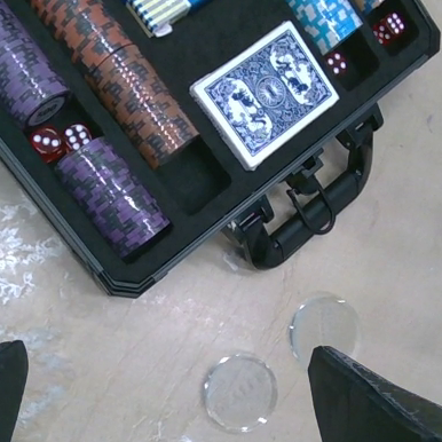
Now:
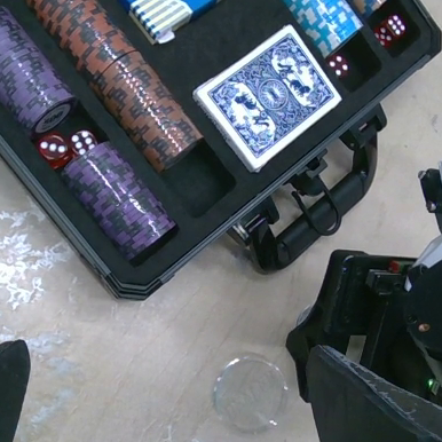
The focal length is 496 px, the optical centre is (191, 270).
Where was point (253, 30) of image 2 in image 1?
[252, 25]
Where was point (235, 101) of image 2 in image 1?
[232, 97]
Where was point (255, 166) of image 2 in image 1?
[251, 164]
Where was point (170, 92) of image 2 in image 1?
[166, 87]
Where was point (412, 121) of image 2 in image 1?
[408, 121]
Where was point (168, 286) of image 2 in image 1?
[161, 284]
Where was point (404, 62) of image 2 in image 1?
[402, 61]
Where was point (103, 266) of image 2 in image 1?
[96, 263]
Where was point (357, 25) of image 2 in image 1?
[357, 23]
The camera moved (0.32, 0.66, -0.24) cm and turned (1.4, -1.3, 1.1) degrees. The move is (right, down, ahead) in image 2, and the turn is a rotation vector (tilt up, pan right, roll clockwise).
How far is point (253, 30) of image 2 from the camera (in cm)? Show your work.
Match in image 1: (252, 25)
Lens distortion: small
Without the rotation = (252, 25) rotated by (-1.4, 1.3, -1.1) degrees = (258, 38)
Shift in y = 38 − 30 = 8 px, too small to triangulate
Depth by eye ≈ 34.7 cm
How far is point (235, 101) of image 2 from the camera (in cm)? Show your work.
Match in image 1: (232, 97)
Lens distortion: small
Without the rotation = (232, 97) rotated by (-1.4, 1.3, -1.1) degrees = (240, 109)
Shift in y = 109 − 101 = 8 px, too small to triangulate
Depth by eye ≈ 33.2 cm
